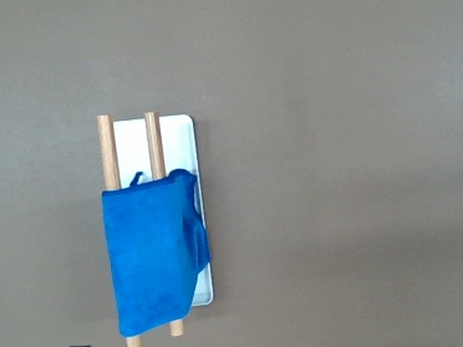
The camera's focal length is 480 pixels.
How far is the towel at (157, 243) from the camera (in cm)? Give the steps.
Physical span ≈ 14.4 cm
Edge pixels: (148, 182), (169, 321)
Apparent span = √((169 - 148)² + (321 - 182)²) = 141 px
Distance = focal length × physical span / apparent span = 480 × 14.4 / 141 = 49.0 cm
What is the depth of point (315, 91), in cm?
59.7
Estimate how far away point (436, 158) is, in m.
0.608
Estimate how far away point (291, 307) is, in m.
0.621
